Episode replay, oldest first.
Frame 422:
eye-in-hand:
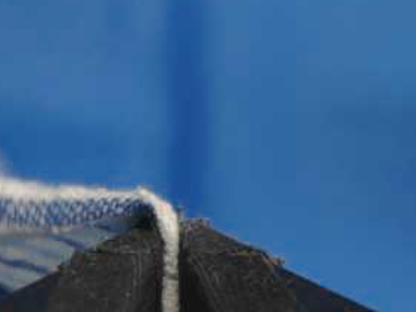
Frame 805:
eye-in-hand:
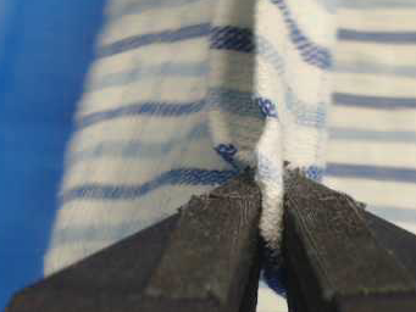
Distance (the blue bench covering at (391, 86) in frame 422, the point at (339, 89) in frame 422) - 18 mm
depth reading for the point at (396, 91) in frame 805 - 250 mm
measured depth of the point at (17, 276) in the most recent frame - 258 mm
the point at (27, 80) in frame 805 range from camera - 286 mm
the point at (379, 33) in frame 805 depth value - 259 mm
